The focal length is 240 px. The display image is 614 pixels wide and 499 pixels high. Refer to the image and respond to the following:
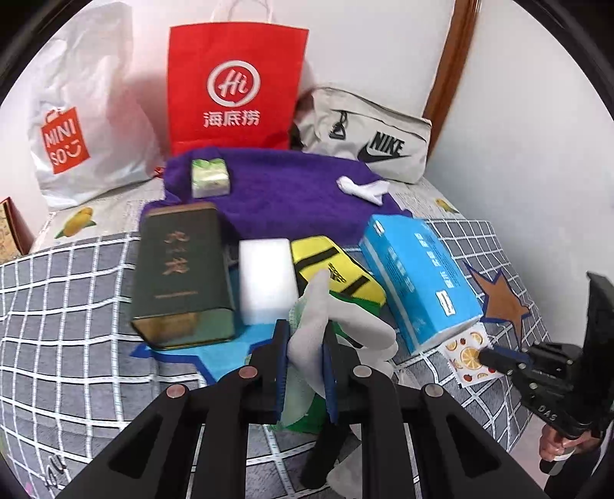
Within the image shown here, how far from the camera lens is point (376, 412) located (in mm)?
55

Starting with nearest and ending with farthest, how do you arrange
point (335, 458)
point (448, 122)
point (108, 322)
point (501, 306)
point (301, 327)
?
point (301, 327) < point (335, 458) < point (108, 322) < point (501, 306) < point (448, 122)

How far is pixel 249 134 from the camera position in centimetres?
36.8

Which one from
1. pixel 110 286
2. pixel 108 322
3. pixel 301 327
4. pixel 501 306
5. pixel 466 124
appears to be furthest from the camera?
pixel 466 124

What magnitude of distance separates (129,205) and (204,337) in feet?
0.852

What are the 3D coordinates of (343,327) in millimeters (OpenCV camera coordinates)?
(22, 33, 125)

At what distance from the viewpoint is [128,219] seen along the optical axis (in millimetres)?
263

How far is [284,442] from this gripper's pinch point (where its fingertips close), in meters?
0.101

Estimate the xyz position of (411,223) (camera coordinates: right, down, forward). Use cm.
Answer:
(13.5, -5.3, 26.7)

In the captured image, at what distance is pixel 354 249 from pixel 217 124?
1.021 ft

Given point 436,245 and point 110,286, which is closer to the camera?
point 110,286

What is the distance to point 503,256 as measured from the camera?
15.67 inches

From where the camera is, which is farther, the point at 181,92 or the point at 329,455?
the point at 181,92

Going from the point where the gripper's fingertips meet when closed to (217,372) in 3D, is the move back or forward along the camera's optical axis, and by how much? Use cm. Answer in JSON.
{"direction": "forward", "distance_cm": 4.2}

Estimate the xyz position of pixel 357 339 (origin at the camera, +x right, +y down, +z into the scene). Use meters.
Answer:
(0.030, 0.040, 0.125)

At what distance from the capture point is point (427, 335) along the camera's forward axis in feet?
0.617

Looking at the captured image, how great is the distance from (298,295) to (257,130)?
31.8 cm

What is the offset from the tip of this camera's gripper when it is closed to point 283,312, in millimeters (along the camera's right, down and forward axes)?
(-17, 4, 66)

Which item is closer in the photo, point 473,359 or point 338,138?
point 473,359

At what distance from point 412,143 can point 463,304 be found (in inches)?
16.42

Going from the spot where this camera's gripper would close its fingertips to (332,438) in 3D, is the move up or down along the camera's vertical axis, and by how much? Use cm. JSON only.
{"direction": "down", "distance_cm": 9.9}

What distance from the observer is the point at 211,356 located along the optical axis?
182 millimetres

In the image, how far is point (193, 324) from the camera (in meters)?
0.156

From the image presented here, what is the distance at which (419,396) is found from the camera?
6.4 cm

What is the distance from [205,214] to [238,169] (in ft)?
0.700

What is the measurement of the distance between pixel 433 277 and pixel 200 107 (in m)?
0.419

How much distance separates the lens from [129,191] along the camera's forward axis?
30.0 cm
